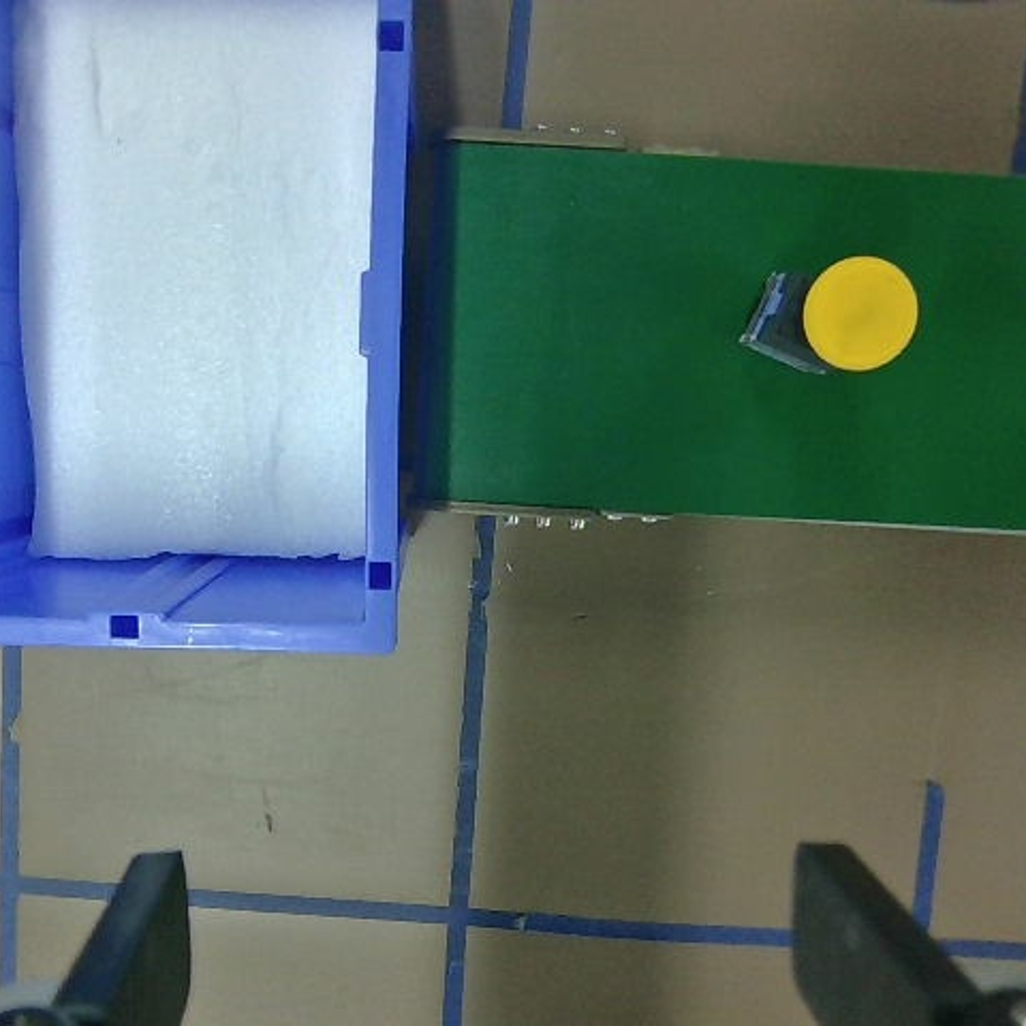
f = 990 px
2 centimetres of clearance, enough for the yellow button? no
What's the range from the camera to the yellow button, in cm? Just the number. 38.8
